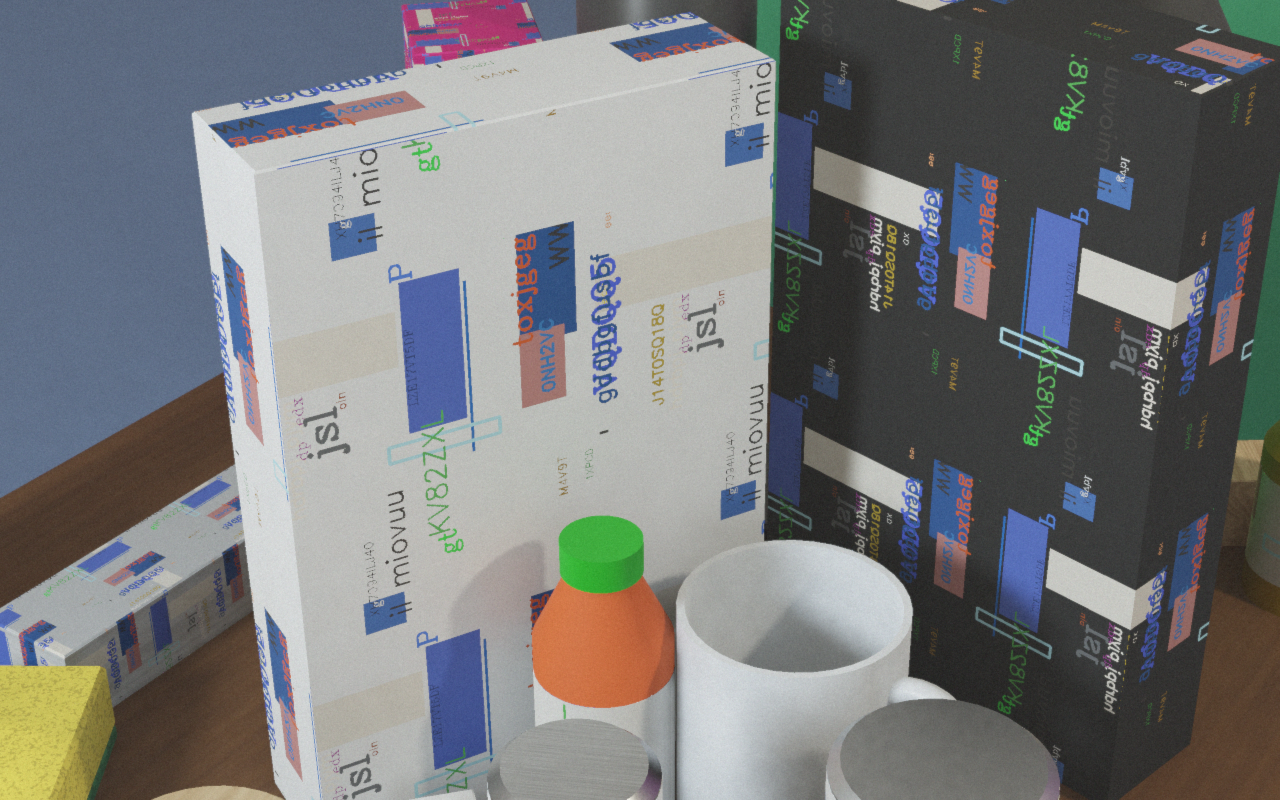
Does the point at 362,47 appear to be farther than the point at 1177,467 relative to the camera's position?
Yes

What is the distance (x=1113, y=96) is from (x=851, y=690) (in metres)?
0.22

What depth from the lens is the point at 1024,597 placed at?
31.42 inches

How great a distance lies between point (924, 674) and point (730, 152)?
0.25m

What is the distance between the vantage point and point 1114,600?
0.76 meters

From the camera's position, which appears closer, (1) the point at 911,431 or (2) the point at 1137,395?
(2) the point at 1137,395

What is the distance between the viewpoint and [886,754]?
667 mm

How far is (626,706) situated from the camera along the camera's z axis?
73.7cm

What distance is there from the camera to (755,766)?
0.73 meters

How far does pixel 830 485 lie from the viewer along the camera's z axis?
2.818 feet

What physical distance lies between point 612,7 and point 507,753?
1.471ft

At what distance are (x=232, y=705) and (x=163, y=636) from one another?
0.04 metres

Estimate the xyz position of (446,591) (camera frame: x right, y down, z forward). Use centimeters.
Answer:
(-7.0, 6.9, 75.0)

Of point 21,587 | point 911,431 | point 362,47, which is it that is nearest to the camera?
point 911,431

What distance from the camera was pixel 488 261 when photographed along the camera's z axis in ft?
2.29

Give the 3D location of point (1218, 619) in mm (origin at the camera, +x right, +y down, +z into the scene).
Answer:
(255, 97, 915)

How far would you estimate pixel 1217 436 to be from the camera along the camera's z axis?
2.479 feet
